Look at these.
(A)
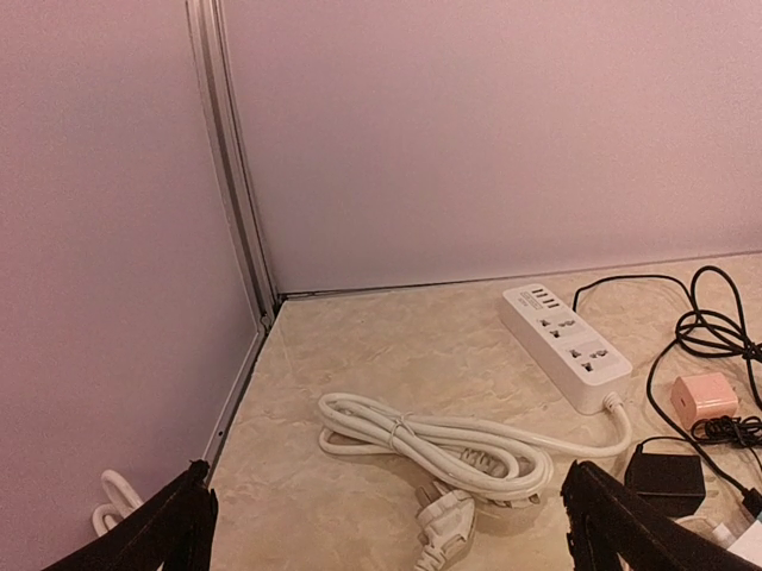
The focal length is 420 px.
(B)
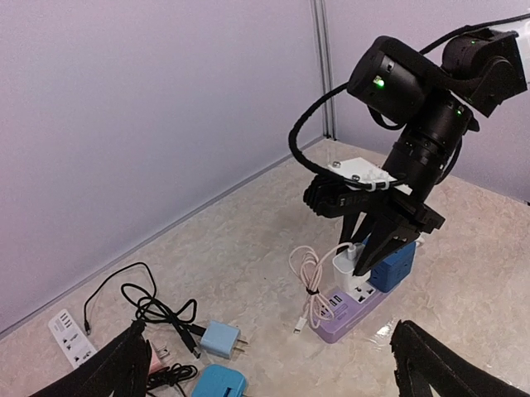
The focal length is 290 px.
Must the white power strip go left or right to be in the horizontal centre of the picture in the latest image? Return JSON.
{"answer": "right"}

